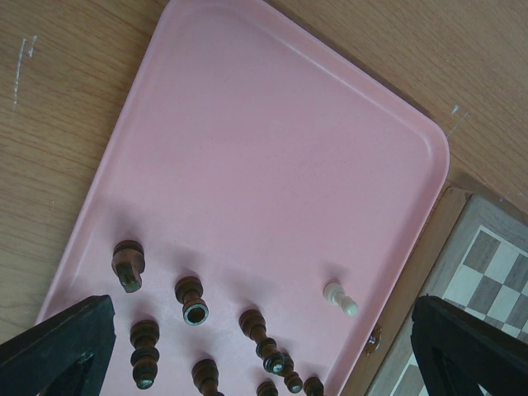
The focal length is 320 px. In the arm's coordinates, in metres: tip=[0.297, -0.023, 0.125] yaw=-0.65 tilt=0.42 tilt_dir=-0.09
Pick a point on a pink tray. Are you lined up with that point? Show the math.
Pink tray: pixel (265, 171)
Where the gripper would land: (198, 220)
Error right in the picture ≈ 0.043 m
Error up in the picture ≈ 0.029 m
Picture right, in the arm's axes = (cos(yaw), sin(yaw)) = (cos(-0.65), sin(-0.65)) = (0.796, -0.605)
Picture up, in the arm's axes = (-sin(yaw), cos(yaw)) = (0.605, 0.796)
Move = error right · picture right + error up · picture up = 0.043 · (0.796, -0.605) + 0.029 · (0.605, 0.796) = (0.052, -0.003) m
Target = tip + move = (0.297, -0.023) + (0.052, -0.003) = (0.349, -0.026) m
Length of the move = √(0.052² + (-0.003)²) = 0.052 m
Lined up (within 0.02 m)? 0.052 ≥ 0.02, so no
